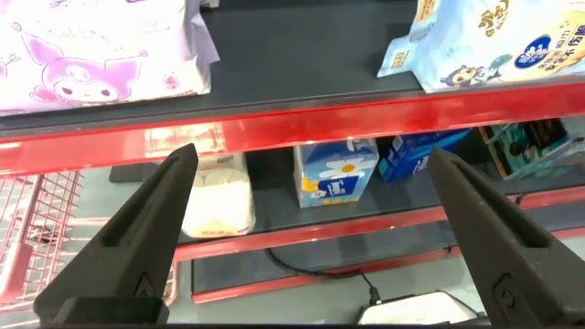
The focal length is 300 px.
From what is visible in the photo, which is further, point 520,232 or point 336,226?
point 336,226

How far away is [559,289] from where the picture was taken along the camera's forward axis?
7.3 centimetres

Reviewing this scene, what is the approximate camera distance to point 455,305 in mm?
869

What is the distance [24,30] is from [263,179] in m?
0.543

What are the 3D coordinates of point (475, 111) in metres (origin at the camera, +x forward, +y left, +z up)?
(0.307, -0.195, 0.061)

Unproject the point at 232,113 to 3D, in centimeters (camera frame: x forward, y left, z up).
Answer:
(28.9, 5.4, 5.4)

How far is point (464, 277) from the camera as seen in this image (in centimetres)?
112.1

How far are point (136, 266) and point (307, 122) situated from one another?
240 millimetres

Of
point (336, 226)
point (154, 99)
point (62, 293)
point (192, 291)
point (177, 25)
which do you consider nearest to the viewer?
point (62, 293)

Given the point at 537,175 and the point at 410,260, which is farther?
the point at 410,260

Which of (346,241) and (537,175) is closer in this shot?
(537,175)

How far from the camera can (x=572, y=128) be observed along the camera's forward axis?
0.546 meters

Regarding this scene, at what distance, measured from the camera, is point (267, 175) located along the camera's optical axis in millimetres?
718

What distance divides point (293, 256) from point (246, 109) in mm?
844

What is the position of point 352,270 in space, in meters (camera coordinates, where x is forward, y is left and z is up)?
(1.056, -0.226, -0.356)

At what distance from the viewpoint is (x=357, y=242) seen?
3.531 feet

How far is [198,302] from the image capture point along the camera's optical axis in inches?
39.67

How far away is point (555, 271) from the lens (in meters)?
0.078

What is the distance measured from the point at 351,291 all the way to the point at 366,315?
21.4 centimetres

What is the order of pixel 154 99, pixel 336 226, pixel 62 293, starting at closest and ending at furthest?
pixel 62 293 < pixel 154 99 < pixel 336 226

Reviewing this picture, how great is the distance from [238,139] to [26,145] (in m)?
0.193

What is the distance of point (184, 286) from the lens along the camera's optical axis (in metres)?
1.045

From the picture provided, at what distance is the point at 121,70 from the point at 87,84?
0.032 m
